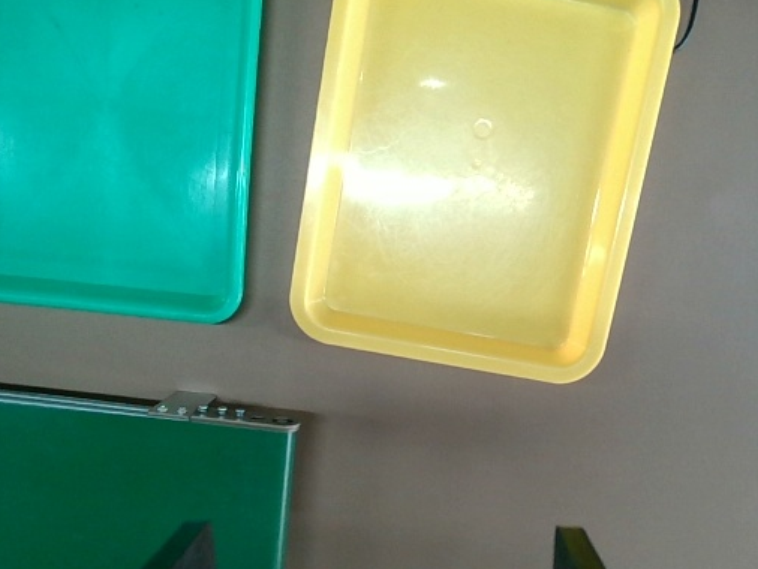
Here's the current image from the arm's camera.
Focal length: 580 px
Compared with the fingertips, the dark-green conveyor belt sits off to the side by 23.6 centimetres to the left.
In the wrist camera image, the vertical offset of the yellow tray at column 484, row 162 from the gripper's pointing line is 16.1 centimetres up.
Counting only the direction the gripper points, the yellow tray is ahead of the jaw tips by 34.0 centimetres.
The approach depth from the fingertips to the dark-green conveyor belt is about 27.8 centimetres.
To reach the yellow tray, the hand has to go right.
